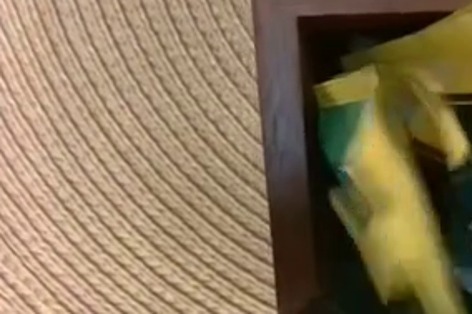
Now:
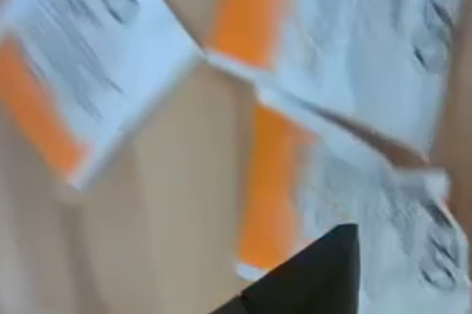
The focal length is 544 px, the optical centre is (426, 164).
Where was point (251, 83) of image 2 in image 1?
out of view
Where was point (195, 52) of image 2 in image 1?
out of view
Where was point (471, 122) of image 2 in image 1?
out of view
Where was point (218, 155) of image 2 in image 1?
out of view
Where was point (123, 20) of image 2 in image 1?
out of view
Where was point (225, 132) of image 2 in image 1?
out of view
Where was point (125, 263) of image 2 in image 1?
out of view
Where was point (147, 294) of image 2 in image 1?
out of view
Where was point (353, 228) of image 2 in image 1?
on the gripper
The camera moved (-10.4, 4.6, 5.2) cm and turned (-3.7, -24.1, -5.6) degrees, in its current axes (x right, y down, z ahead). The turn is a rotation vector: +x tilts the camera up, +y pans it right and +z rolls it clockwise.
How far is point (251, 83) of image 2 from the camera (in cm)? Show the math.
In image 1: out of view, so can't triangulate
Depth by eye ≈ 16.7 cm
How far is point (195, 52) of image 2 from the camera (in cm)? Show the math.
In image 1: out of view, so can't triangulate
Depth by eye ≈ 17.2 cm
